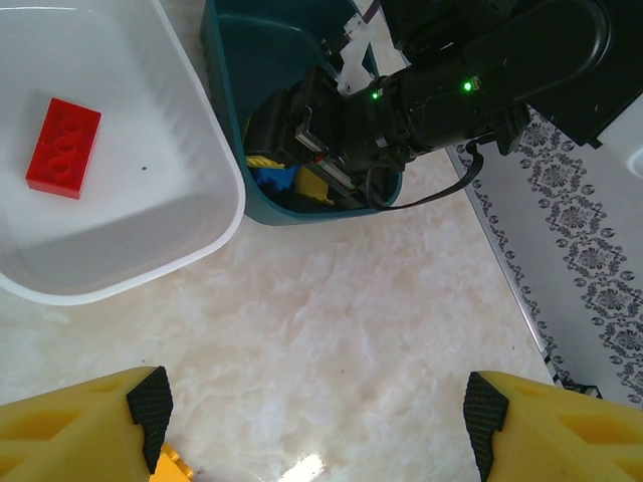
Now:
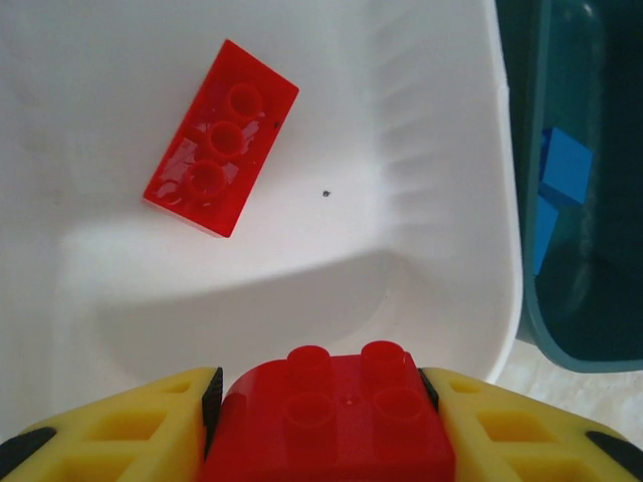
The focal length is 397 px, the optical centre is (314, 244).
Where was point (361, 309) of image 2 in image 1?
[185, 229]
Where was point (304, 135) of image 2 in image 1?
[121, 140]
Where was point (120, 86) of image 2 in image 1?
[2, 134]
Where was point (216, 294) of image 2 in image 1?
[87, 232]
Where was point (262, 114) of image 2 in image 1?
[83, 130]
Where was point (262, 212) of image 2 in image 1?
[105, 185]
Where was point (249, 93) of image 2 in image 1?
[72, 121]
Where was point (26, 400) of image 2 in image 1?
out of view
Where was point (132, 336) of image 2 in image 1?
[41, 260]
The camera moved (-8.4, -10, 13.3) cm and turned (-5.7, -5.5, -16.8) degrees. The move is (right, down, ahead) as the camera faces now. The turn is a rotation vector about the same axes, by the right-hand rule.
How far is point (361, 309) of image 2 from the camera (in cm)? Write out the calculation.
Match in image 1: (185, 229)
Lens distortion: small
Without the rotation = (185, 229) rotated by (5.7, 5.5, 16.8) degrees = (239, 160)
Disparity in y = 160 - 309 = -149 px
Pixels from centre = 160 - 244 = -84 px
Depth = (focal length * move down - pixels from centre * move ahead) / disparity = (397 * (-10) - (-84) * 13.3) / (-149) = (-3970 - (-1117.2)) / (-149) = -2852.8 / (-149) = 19.1 cm
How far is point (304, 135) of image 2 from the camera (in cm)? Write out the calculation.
Match in image 1: (121, 140)
Lens distortion: small
Without the rotation = (121, 140) rotated by (5.7, 5.5, 16.8) degrees = (203, 55)
Disparity in x = 203 - 304 = -101 px
Pixels from centre = 203 - 314 = -111 px
Depth = (focal length * move right - pixels from centre * move ahead) / disparity = (397 * (-8.4) - (-111) * 13.3) / (-101) = (-3334.8 - (-1476.3)) / (-101) = -1858.5 / (-101) = 18.4 cm
